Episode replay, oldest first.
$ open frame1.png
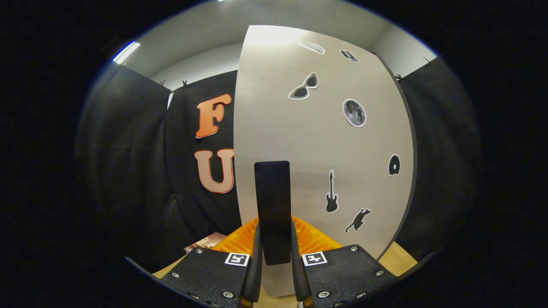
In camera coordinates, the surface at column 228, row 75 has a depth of 32.1 inches.
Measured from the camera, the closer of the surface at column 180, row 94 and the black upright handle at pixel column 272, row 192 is the black upright handle at pixel column 272, row 192.
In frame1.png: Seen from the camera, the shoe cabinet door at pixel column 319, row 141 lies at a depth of 6.4 inches.
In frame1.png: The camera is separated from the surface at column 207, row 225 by 31.3 inches.
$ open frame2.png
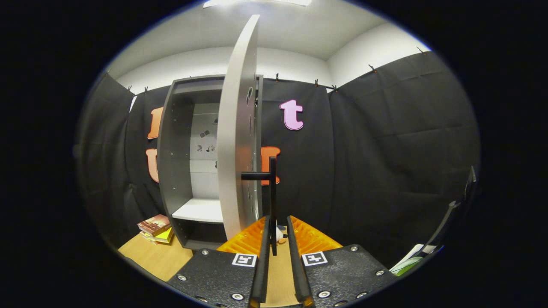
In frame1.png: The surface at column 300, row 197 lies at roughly 6.4 inches from the camera.
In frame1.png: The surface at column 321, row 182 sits 6.5 inches from the camera.
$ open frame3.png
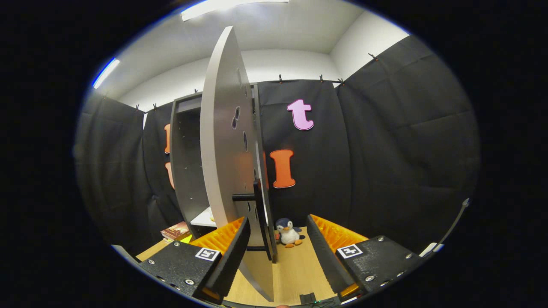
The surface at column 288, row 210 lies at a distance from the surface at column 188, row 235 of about 30.0 inches.
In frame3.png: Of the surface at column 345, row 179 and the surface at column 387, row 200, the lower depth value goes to the surface at column 387, row 200.
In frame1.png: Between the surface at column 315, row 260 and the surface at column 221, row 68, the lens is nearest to the surface at column 315, row 260.
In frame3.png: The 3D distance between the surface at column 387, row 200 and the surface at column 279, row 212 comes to 31.2 inches.
